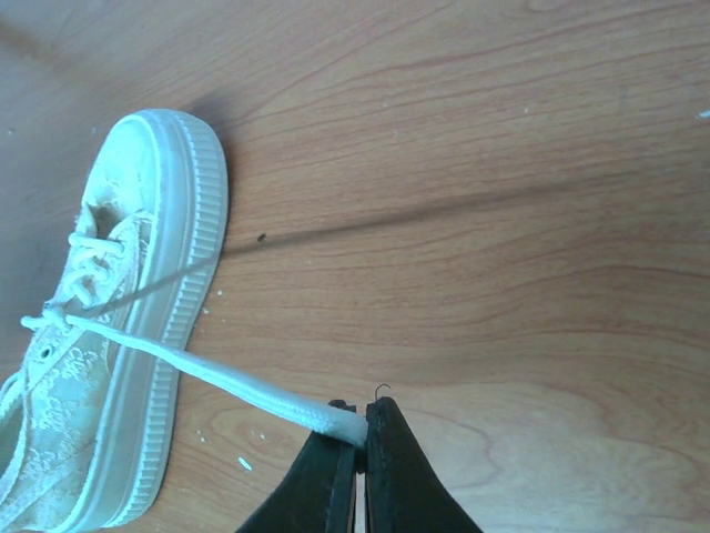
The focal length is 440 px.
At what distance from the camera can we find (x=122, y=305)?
224 millimetres

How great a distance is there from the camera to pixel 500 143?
17.6 centimetres

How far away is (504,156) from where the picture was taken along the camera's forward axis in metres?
0.17

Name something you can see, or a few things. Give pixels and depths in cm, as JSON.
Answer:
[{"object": "shoe", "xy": [110, 366], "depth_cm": 22.4}]

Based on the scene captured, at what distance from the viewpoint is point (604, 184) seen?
15.3 centimetres

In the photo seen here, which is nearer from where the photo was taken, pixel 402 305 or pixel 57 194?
pixel 402 305

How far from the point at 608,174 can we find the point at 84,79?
44.8cm

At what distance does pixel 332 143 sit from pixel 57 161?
1.085 ft

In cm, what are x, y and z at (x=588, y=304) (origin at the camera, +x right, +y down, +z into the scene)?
(8.1, 1.4, 15.1)

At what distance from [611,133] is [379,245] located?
101mm

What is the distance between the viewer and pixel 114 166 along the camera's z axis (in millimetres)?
250

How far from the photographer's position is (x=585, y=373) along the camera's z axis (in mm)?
148

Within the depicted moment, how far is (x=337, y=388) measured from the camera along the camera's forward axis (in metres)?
0.20

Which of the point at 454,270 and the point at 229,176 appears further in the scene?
the point at 229,176

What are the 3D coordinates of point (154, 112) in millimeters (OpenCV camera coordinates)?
(-114, -87, 245)

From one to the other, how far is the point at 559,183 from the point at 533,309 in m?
0.05

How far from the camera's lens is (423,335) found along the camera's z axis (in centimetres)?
18.3
